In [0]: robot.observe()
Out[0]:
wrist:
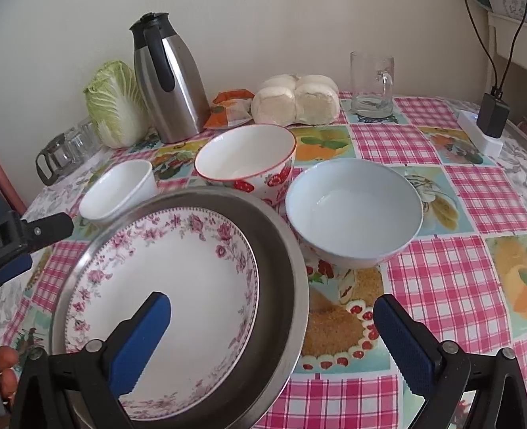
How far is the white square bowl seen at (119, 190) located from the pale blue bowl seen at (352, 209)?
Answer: 0.316 m
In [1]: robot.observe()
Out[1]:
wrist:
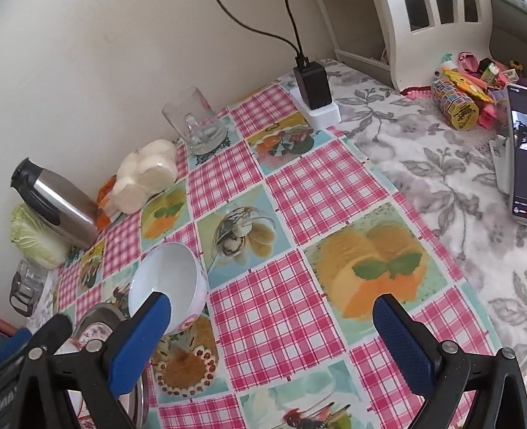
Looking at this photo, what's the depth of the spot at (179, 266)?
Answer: 0.280 m
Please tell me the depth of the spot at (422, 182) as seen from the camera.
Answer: 0.242 m
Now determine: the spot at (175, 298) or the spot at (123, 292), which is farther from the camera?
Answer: The spot at (123, 292)
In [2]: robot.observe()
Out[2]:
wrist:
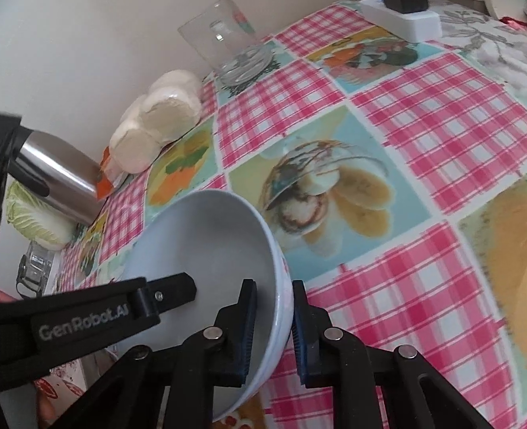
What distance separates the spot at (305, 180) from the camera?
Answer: 0.160 m
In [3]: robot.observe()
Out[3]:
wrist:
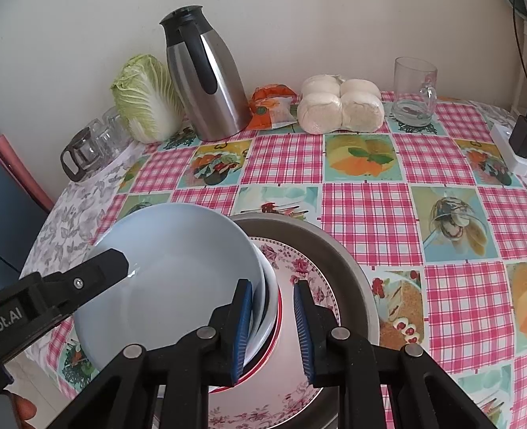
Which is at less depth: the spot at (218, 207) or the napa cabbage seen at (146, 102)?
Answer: The spot at (218, 207)
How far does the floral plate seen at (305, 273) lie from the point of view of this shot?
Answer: 0.206 m
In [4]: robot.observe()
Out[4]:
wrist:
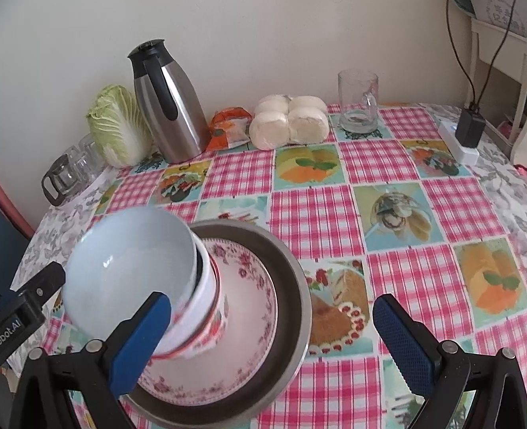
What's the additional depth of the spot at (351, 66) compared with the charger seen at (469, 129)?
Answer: 0.205 m
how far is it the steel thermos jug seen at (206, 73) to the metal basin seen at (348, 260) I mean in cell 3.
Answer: 0.327 m
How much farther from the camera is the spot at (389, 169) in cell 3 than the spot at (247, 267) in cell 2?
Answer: 0.192 m
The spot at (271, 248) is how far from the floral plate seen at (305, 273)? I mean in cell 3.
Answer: 0.040 m
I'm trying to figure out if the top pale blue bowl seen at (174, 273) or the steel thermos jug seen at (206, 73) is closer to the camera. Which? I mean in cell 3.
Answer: The top pale blue bowl
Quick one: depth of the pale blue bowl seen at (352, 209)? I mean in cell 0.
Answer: 0.214 m
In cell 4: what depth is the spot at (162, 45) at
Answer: 0.362 m
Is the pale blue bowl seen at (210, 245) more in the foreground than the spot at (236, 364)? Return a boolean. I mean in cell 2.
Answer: False
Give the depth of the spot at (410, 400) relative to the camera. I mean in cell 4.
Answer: 0.152 m
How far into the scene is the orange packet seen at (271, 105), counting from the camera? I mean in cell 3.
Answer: 0.419 m
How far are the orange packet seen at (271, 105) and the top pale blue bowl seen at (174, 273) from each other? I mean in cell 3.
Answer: 0.374 m
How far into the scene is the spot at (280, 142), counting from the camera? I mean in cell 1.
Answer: 0.376 m
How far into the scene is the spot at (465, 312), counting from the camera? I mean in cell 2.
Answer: 0.075 m
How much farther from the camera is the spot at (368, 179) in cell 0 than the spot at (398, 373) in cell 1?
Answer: 0.062 m
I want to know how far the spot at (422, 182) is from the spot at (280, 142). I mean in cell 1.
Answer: 0.221 m
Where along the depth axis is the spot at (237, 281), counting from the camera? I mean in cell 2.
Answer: 0.124 m
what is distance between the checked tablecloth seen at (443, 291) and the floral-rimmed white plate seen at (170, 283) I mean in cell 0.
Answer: 0.242 m
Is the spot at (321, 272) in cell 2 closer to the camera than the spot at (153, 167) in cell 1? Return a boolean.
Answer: True
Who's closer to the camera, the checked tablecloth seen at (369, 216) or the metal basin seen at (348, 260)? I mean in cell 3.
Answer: The metal basin
